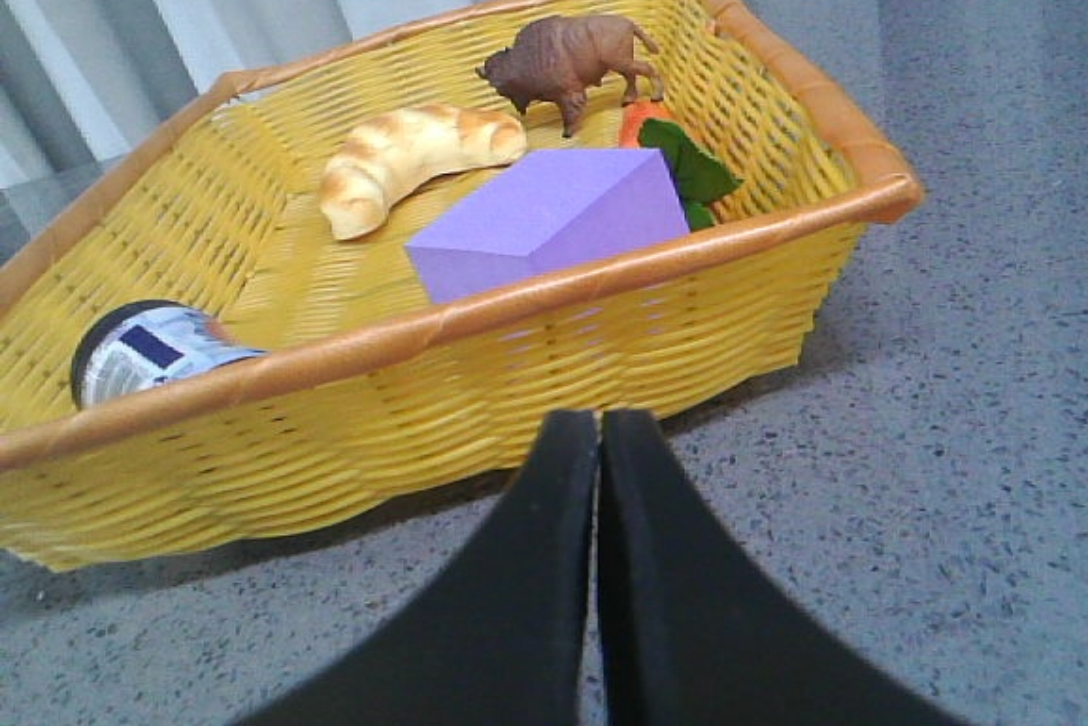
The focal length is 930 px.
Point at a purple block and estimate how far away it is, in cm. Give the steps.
Location: (568, 206)
Edges: (406, 249), (668, 177)
Size in pixels = √((668 − 406)² + (249 − 177)²) = 272 px
Actual size ≈ 8.0 cm
Distance from the camera = focal length × actual size ÷ size in pixels = 930 × 8.0 ÷ 272 = 27.4 cm
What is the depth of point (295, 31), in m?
0.742
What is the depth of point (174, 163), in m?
0.442
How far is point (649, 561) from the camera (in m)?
0.079
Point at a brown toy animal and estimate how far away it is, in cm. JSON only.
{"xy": [559, 55], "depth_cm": 47.2}
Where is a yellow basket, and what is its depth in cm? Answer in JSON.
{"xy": [387, 395], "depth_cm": 21.5}
